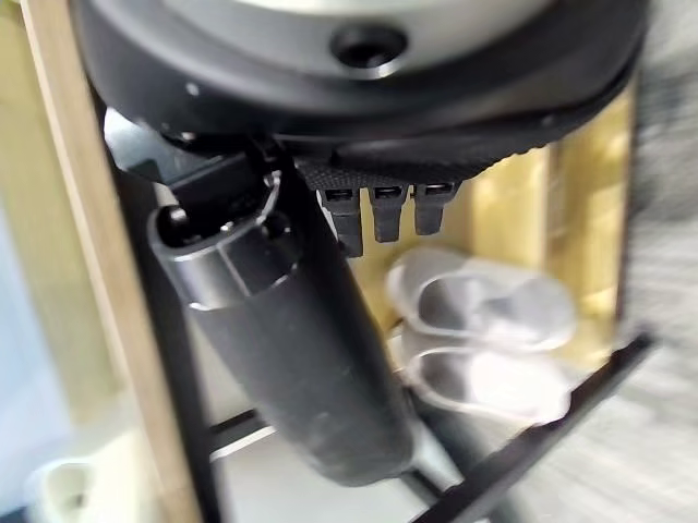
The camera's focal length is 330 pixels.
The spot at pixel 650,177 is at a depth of 17.1 in.
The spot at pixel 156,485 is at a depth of 7.3 in.
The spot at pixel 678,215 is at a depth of 16.5 in.
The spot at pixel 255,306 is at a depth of 2.5 in.
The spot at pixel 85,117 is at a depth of 5.9 in.
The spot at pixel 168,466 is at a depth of 7.2 in.
